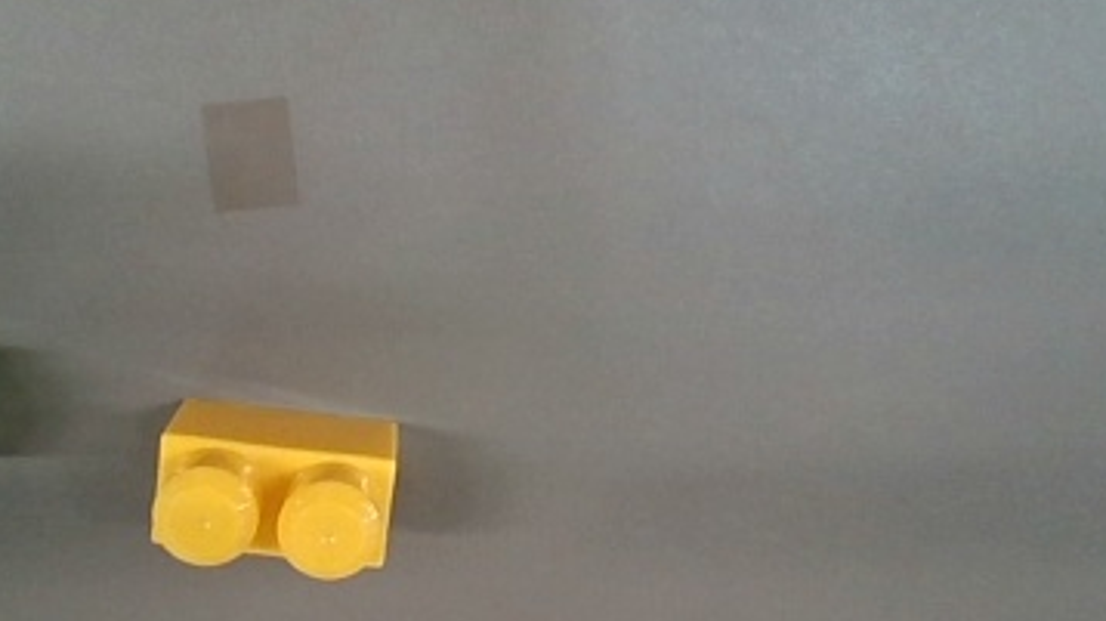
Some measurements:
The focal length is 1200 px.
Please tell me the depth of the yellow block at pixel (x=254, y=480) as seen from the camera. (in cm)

Around 31.3 centimeters.

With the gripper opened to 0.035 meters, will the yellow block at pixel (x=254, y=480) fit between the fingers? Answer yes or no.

No

